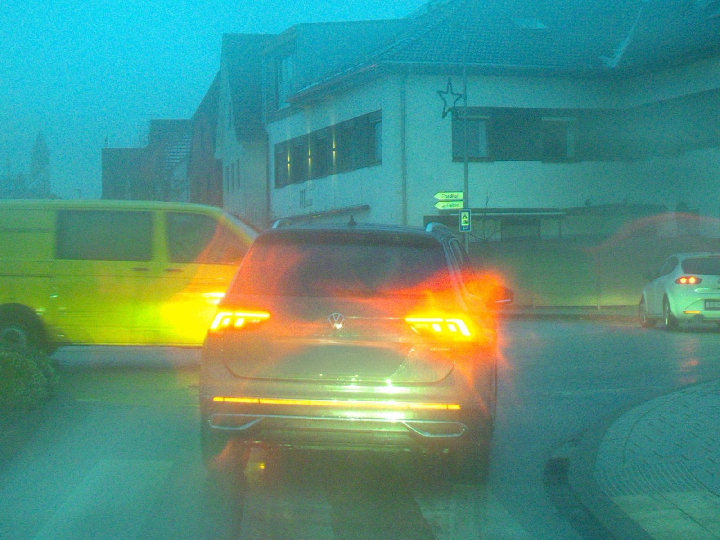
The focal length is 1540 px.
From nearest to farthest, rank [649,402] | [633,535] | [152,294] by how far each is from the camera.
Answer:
[633,535], [649,402], [152,294]

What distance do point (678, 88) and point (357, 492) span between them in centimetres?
4025

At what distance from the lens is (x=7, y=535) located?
25.9 ft

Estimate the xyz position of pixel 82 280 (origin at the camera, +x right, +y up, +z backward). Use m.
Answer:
(-3.17, -0.12, -17.57)

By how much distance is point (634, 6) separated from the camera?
179ft

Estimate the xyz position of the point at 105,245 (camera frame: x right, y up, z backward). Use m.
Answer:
(-2.92, 0.28, -17.62)

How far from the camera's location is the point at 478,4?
174 ft

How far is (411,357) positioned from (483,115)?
4023cm

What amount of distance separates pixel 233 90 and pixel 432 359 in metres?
64.0

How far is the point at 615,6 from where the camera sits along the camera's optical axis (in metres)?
54.4

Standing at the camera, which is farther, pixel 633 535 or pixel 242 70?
pixel 242 70

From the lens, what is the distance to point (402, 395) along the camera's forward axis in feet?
29.0

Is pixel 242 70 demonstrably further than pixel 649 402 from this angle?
Yes

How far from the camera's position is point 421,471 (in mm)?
8819

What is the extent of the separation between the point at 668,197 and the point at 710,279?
69.2 ft

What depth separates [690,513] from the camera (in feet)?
28.8

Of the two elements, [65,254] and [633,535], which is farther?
[65,254]

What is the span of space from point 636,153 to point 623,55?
325 centimetres

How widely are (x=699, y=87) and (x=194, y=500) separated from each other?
129 feet

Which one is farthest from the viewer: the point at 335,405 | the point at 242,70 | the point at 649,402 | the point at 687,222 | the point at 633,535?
the point at 242,70

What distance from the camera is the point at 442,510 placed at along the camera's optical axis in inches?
349

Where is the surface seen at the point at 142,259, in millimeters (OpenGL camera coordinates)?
(-2484, 114, -17590)

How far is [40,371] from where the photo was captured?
40.1 ft
